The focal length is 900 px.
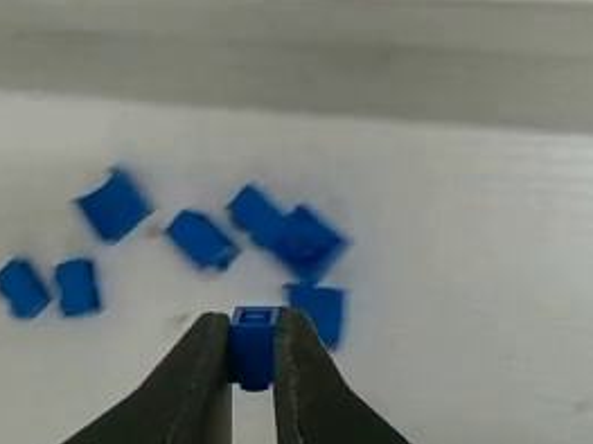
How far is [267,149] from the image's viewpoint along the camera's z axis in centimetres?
24.8

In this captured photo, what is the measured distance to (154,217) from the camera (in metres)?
0.257

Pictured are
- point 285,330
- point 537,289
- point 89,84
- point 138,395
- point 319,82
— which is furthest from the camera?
point 89,84

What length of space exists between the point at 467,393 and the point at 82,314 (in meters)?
0.112

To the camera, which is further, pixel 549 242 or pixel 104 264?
pixel 104 264

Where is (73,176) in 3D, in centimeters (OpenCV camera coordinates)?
(-6.7, -1.4, 26.6)

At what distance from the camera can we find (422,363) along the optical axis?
9.04 inches

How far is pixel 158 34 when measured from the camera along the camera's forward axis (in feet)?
0.840

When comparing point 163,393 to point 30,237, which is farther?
point 30,237

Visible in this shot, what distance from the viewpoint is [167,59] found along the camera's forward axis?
10.23 inches

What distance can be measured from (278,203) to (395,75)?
0.047m

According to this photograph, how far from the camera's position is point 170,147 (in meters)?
0.257

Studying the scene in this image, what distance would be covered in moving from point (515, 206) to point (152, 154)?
0.104 meters

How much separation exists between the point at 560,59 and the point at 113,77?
0.418 ft

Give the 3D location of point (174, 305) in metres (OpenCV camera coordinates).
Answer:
(-0.034, 0.024, 0.252)

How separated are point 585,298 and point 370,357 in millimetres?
56

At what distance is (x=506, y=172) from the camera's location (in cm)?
22.7

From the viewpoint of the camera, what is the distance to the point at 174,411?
10.0 cm

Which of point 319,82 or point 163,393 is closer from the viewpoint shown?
point 163,393

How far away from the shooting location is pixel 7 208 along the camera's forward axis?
272 millimetres

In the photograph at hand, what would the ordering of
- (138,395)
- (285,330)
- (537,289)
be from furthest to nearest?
(537,289), (285,330), (138,395)

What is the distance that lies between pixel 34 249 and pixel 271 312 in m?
0.139

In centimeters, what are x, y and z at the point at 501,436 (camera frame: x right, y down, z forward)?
(5.1, 5.3, 22.2)
